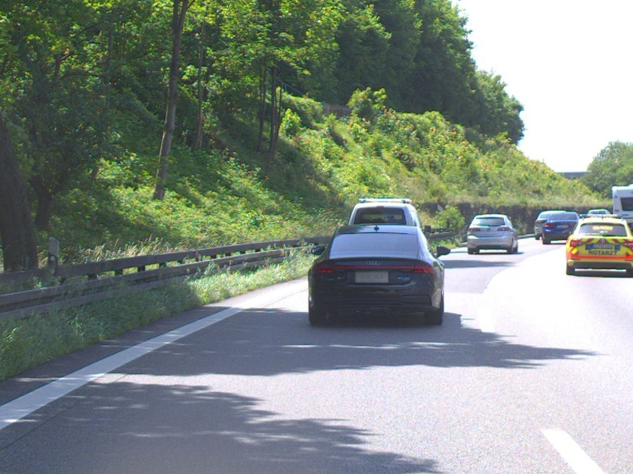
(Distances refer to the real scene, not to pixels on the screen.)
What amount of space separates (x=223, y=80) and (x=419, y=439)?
67163 mm

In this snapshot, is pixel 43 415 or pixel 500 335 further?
pixel 500 335

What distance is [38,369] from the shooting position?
1847 centimetres

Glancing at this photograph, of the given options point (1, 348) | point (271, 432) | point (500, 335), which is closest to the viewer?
point (271, 432)

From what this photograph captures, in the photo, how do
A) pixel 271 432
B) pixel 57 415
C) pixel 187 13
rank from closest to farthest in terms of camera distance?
pixel 271 432 → pixel 57 415 → pixel 187 13

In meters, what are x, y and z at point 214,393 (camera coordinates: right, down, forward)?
(-0.88, 1.34, 16.51)

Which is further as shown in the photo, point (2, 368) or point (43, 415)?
point (2, 368)

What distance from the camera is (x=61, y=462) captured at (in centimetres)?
1174

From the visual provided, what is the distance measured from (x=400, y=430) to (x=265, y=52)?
2375 inches

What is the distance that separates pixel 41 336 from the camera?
1928 cm

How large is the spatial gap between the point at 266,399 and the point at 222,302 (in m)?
16.8

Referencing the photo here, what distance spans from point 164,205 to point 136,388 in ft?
151

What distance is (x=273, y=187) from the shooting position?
72.9 meters

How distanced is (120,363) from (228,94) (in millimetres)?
54785

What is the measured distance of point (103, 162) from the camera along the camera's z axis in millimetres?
55467

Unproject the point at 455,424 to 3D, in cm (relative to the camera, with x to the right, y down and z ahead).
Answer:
(105, 141, 1446)

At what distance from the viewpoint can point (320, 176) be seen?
79.2 m

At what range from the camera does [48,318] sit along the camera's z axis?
21.1 m

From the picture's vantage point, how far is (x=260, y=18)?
6635 centimetres

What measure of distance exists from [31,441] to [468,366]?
7.56 m

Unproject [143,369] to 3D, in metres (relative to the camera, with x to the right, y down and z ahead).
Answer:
(-1.71, 1.31, 18.96)

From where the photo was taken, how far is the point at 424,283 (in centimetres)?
2561

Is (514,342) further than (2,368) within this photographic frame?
Yes
